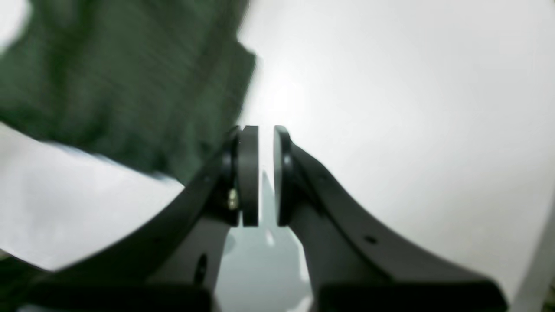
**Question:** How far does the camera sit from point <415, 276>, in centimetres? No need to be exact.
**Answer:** 5 centimetres

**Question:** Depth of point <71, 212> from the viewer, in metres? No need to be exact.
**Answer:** 0.22 metres

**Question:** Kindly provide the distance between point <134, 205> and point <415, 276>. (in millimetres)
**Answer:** 239 millimetres

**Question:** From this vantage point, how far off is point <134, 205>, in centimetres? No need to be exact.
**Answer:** 22 centimetres

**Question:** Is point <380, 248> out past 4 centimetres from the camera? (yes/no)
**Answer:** Yes

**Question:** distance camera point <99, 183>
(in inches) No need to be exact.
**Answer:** 9 inches

